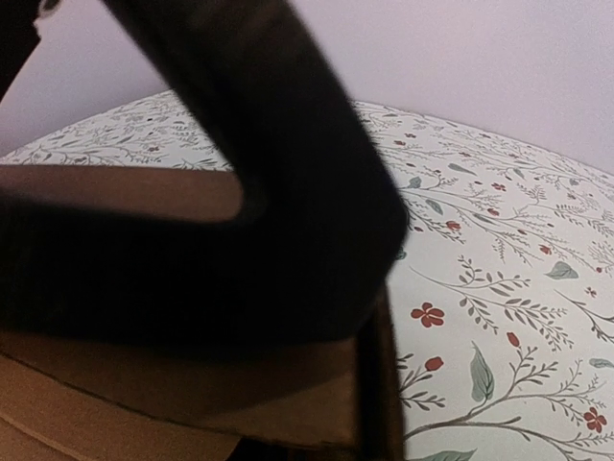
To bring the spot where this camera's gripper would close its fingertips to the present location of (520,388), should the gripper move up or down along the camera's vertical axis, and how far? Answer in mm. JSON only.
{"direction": "down", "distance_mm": 19}

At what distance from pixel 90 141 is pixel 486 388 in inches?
18.51

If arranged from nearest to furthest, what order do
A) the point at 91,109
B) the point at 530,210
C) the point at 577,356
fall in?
the point at 577,356 → the point at 530,210 → the point at 91,109

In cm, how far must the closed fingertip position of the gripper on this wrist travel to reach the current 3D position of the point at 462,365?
7.7

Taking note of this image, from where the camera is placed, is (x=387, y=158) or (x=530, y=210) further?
(x=387, y=158)

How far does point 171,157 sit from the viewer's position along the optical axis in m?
0.304

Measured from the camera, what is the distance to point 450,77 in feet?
1.479

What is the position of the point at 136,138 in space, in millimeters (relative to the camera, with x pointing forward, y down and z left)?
(352, -109, 209)

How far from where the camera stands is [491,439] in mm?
96

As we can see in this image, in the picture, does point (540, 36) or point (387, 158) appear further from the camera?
point (540, 36)

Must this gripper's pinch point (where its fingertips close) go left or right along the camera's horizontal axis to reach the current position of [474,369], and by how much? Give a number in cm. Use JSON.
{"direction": "right", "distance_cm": 7.4}

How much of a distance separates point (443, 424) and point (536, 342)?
7.4 centimetres

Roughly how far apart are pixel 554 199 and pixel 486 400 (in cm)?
26.3

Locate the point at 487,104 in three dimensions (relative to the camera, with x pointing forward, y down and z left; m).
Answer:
(0.444, -0.198, -0.286)

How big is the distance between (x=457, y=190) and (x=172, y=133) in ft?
1.066

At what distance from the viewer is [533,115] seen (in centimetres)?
41.4

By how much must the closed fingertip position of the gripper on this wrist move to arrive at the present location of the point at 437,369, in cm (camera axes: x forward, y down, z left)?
(3.3, 0.9, -5.5)

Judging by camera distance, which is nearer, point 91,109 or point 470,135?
point 470,135

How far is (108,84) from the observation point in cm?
51.9

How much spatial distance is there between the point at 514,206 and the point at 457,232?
0.091m

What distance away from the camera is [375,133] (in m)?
0.383

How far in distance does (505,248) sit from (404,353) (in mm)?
124

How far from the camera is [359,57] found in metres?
0.500

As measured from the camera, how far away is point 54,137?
14.88 inches

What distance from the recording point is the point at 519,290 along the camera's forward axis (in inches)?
6.56

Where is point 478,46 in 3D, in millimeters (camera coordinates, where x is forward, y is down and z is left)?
(405, -280, -262)

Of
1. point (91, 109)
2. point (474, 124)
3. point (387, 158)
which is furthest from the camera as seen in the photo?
point (91, 109)
